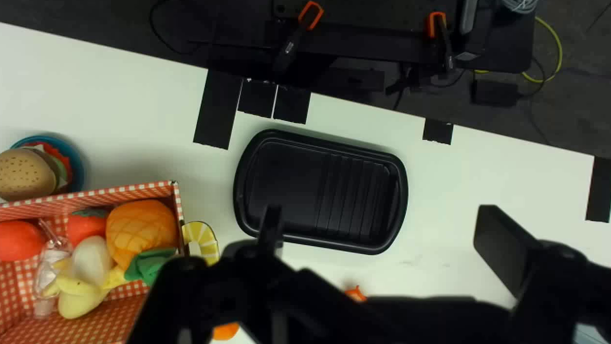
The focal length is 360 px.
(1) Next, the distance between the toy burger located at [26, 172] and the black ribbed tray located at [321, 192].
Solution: That's roughly 0.364 meters.
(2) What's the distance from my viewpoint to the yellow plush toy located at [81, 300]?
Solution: Around 0.424 meters.
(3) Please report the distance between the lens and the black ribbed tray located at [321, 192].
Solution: The camera is 0.527 meters from the black ribbed tray located at [321, 192].
